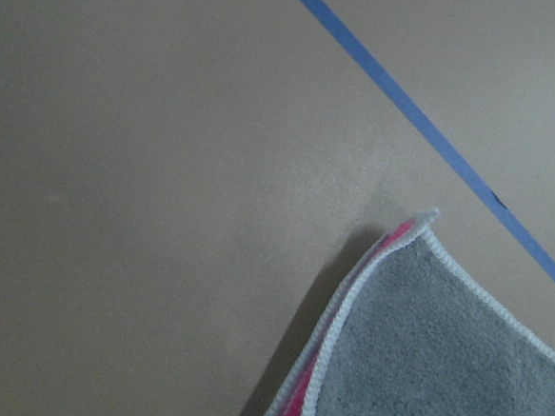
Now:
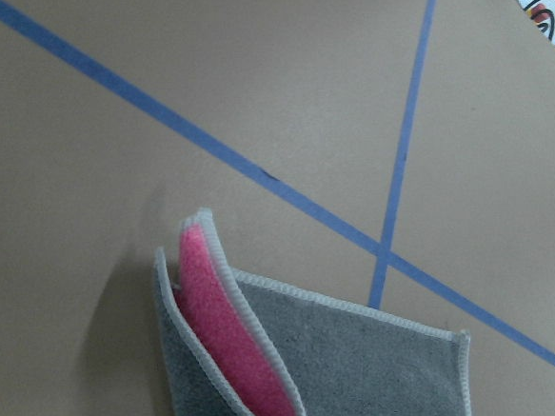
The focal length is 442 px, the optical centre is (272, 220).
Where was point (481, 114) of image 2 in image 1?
out of view
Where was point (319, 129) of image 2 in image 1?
[547, 160]
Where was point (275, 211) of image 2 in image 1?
[498, 240]
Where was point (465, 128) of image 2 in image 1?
out of view
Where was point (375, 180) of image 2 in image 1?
out of view
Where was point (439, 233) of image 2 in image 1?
out of view
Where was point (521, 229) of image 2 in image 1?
out of view
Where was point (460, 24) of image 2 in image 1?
out of view
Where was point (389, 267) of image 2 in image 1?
out of view
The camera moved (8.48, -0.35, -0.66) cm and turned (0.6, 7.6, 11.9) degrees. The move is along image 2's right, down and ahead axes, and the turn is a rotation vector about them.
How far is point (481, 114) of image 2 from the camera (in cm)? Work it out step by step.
In image 1: out of view, so can't triangulate
Depth ≈ 39.2 cm
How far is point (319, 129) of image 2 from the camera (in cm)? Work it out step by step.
In image 1: (547, 160)
Lens distortion: small
Without the rotation = (547, 160) rotated by (-0.6, -7.6, -11.9) degrees = (455, 123)
Disparity in x = 455 - 319 = 136 px
Pixels from centre = 455 - 272 = 183 px
Depth = (focal length · move right - pixels from centre · move ahead) / disparity = (442 · 8.48 - 183 · (-0.66)) / 136 = (3748.16 - (-120.78)) / 136 = 3868.94 / 136 = 28.4 cm
